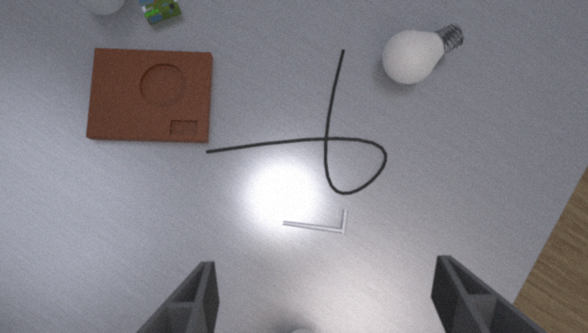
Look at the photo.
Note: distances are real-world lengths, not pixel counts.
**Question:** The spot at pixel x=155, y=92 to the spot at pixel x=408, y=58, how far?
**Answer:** Roughly 254 millimeters

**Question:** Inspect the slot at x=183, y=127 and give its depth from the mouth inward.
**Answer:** Roughly 6 millimeters

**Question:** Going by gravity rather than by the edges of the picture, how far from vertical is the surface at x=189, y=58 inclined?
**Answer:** Roughly 90°

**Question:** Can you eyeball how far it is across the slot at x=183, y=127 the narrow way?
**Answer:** Roughly 15 millimeters

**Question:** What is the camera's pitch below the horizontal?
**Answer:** Roughly 81°

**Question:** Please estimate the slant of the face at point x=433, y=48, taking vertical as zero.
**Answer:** Roughly 54°

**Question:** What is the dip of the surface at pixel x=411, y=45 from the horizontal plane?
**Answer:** Roughly 12°

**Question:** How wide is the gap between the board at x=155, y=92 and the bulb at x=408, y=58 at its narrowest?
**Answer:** Roughly 176 millimeters

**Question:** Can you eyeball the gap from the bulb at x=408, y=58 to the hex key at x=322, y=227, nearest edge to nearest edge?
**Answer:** Roughly 140 millimeters

